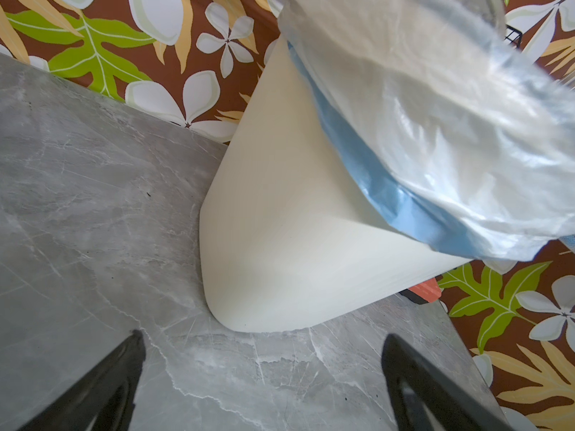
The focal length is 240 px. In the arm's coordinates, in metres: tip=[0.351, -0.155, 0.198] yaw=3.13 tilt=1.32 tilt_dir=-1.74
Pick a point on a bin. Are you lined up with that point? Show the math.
Bin: at (291, 223)
Spot straight below the gripper: (146, 420)
Error right in the picture ≈ 0.026 m
Error up in the picture ≈ 0.080 m
Picture right, in the arm's axes = (cos(yaw), sin(yaw)) = (cos(3.13), sin(3.13)) = (-1.000, 0.012)
Picture up, in the arm's axes = (-sin(yaw), cos(yaw)) = (-0.012, -1.000)
Move = error right · picture right + error up · picture up = 0.026 · (-1.000, 0.012) + 0.080 · (-0.012, -1.000) = (-0.027, -0.080) m
Target = tip + move = (0.351, -0.155) + (-0.027, -0.080) = (0.324, -0.235) m
Length of the move = √((-0.027)² + (-0.080)²) = 0.084 m
Lined up (within 0.02 m)? 0.084 ≥ 0.02, so no
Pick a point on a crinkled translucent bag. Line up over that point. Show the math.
Crinkled translucent bag: at (441, 130)
Spot straight below the gripper: (146, 420)
Error right in the picture ≈ 0.022 m
Error up in the picture ≈ 0.047 m
Picture right, in the arm's axes = (cos(yaw), sin(yaw)) = (cos(3.13), sin(3.13)) = (-1.000, 0.012)
Picture up, in the arm's axes = (-sin(yaw), cos(yaw)) = (-0.012, -1.000)
Move = error right · picture right + error up · picture up = 0.022 · (-1.000, 0.012) + 0.047 · (-0.012, -1.000) = (-0.023, -0.047) m
Target = tip + move = (0.351, -0.155) + (-0.023, -0.047) = (0.328, -0.202) m
Length of the move = √((-0.023)² + (-0.047)²) = 0.052 m
Lined up to begin with (within 0.02 m)? 0.052 ≥ 0.02, so no
